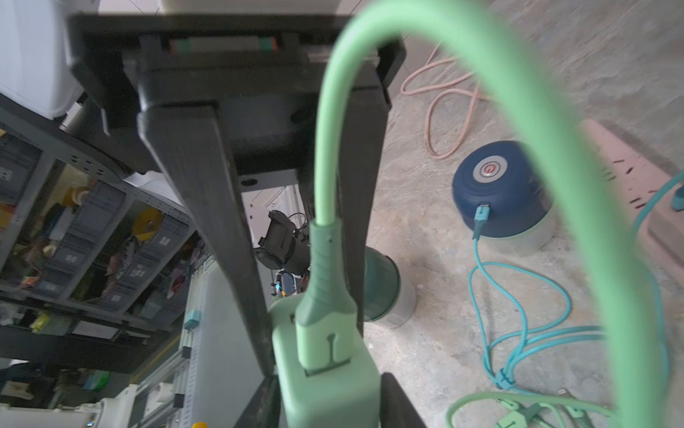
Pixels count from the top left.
> Does point column 207, row 183 or the green grinder at column 384, row 284 sit farther from the camera?
the green grinder at column 384, row 284
> Distance of the pink power strip at column 625, row 180 from camera < 610 mm? (Y/N)
Y
> Depth of point column 236, row 252 from the viewer in millimeters?
81 mm
> Work out how far point column 517, row 193 is from the camera's viewpoint. (in millimeters)
263 mm
